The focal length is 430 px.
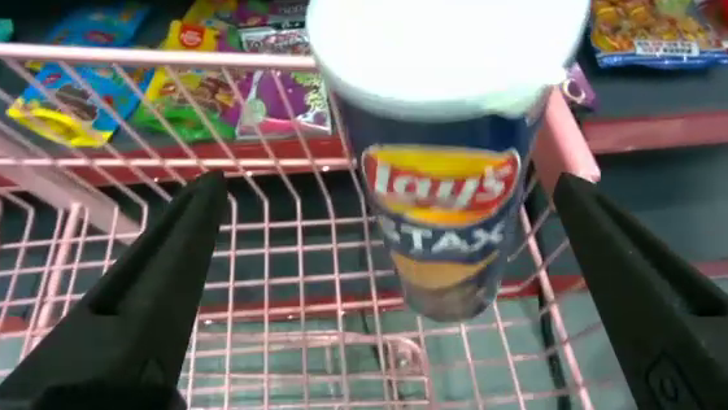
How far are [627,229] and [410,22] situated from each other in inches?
2.87

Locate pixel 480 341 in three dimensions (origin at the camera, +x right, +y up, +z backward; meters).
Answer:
(0.245, -0.288, -0.886)

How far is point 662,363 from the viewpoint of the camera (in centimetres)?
8.3

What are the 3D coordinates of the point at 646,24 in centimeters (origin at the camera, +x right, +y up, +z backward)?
(35.0, 22.4, -52.1)

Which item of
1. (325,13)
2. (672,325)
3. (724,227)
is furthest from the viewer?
(724,227)

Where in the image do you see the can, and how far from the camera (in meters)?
(447, 229), 0.143 meters

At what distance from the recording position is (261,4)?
0.580 meters

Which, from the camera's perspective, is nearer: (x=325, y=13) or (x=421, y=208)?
(x=325, y=13)

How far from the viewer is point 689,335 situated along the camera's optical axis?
0.249ft

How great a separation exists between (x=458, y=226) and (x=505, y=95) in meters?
0.056

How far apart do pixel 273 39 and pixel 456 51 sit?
1.602 feet

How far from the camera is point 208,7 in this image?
56.3cm

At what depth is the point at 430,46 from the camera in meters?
0.100

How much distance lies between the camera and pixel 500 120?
0.102 meters

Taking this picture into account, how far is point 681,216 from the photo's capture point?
87.2 cm

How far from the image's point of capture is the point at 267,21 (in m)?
0.559

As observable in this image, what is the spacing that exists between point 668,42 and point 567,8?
20.93 inches
